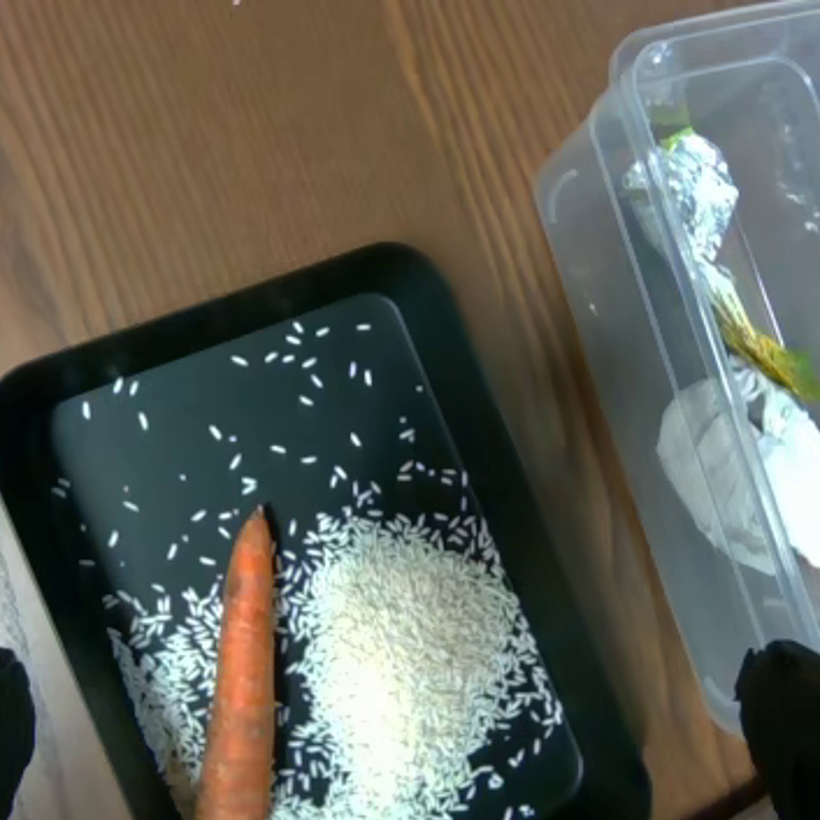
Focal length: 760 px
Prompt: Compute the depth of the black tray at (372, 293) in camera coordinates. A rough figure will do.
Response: ~13 in

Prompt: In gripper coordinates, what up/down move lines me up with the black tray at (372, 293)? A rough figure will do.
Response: down: 1 in

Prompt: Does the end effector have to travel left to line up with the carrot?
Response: yes

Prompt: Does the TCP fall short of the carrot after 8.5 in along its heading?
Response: no

